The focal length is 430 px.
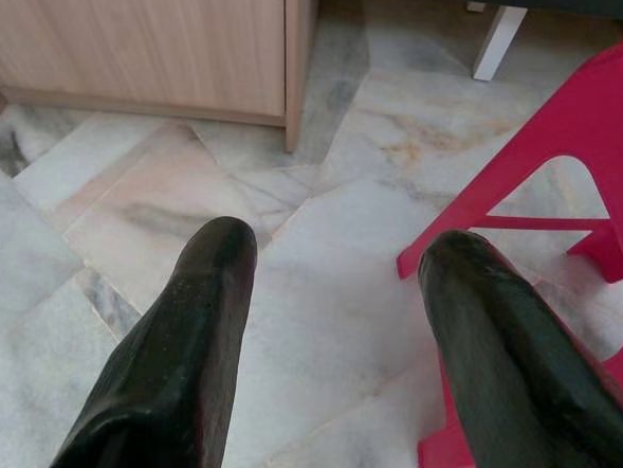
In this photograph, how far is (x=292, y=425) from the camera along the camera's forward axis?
1.900 feet

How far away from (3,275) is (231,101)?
45.4 centimetres

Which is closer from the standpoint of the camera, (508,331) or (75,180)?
(508,331)

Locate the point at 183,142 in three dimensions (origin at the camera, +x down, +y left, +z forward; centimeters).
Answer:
(-17.3, 24.2, 80.7)

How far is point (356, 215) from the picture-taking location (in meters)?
0.748

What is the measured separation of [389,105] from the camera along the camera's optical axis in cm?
88.0

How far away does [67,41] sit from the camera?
0.631 metres

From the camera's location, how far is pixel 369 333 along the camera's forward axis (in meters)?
0.647

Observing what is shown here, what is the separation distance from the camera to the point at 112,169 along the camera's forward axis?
770 millimetres

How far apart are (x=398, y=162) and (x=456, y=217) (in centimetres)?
30.6

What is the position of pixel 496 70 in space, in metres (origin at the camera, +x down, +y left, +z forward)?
(-0.363, -0.411, 0.948)

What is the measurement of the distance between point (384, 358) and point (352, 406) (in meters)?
0.082

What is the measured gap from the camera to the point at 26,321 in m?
0.634

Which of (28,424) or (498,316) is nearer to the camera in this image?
(498,316)

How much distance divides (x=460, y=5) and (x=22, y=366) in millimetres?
1168

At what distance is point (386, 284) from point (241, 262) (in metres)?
0.616

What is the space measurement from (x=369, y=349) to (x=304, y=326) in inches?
4.05

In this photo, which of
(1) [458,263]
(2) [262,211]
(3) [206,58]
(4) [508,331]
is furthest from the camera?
(2) [262,211]

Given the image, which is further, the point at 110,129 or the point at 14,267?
the point at 110,129

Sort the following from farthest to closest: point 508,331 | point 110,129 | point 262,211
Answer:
point 110,129 > point 262,211 > point 508,331

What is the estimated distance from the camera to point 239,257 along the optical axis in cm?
8.9

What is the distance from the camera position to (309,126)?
2.761ft

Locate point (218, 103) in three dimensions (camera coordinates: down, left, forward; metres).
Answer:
(-0.218, 0.156, 0.714)
